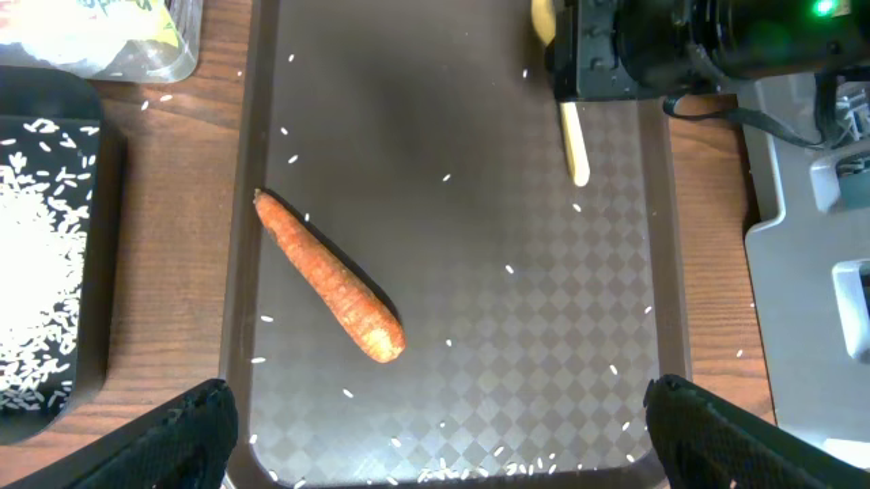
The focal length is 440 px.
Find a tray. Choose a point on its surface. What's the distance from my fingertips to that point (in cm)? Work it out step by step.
Where the fingertips would meet: pixel (433, 401), depth ≈ 9.5 cm
Tray: pixel (397, 83), depth ≈ 30.9 cm
Ahead = object depth − fingertip depth = 30.9 − 9.5 = 21.4 cm
Right of the fingertips ≈ -2.7 cm
Down from the fingertips ≈ -14.7 cm
Total distance = √(ahead² + right² + down²) = √(21.4² + (-2.7)² + (-14.7)²) = 26.1 cm
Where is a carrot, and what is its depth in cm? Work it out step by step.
Pixel: (367, 319)
Edges: (258, 190), (397, 356)
Size in pixels = √((397 − 258)² + (356 − 190)²) = 217 px
Real size ≈ 13.3 cm
Depth = focal length × real size ÷ size in pixels = 440 × 13.3 ÷ 217 = 27.0 cm
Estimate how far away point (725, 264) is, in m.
0.339
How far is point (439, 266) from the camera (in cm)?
29.2
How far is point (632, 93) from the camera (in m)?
0.238
